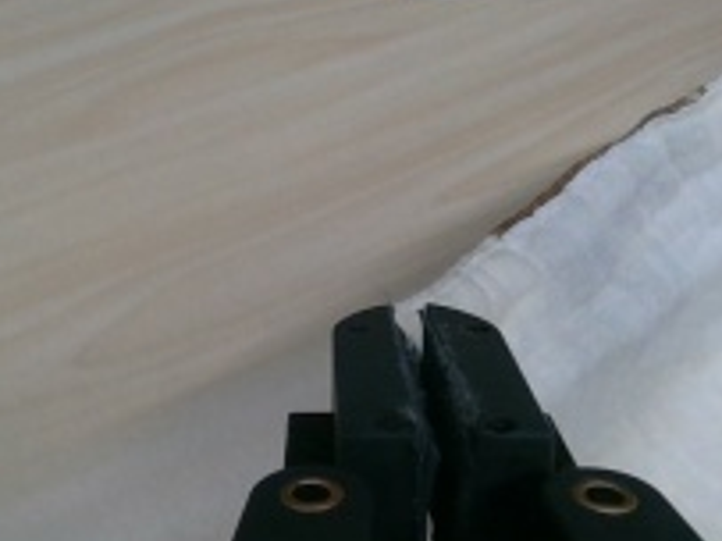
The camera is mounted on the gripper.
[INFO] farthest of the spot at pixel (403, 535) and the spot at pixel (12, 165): The spot at pixel (12, 165).
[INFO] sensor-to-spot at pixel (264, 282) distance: 7 in.
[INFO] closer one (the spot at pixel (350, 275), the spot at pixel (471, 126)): The spot at pixel (350, 275).
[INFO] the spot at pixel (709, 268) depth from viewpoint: 7 in.
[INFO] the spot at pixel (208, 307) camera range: 7 in.
